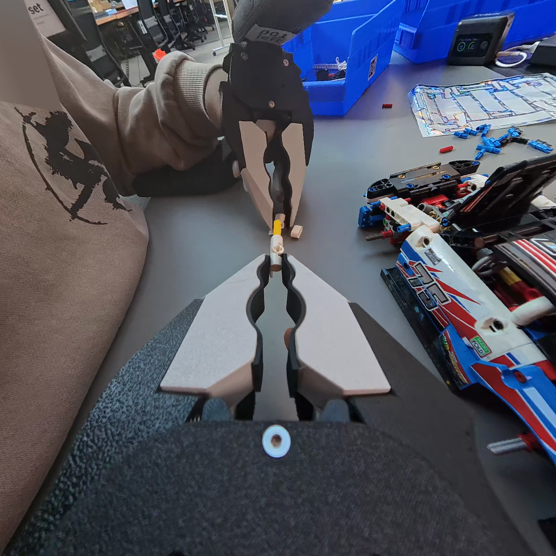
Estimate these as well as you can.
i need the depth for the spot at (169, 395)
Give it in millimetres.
62 millimetres.
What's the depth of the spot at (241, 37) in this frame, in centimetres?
19.9 centimetres.
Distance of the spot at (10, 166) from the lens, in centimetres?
17.6 centimetres.
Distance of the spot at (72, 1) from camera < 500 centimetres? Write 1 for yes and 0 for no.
1
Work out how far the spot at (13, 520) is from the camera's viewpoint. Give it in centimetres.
13.1 centimetres.
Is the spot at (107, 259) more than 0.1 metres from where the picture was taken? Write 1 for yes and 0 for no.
1
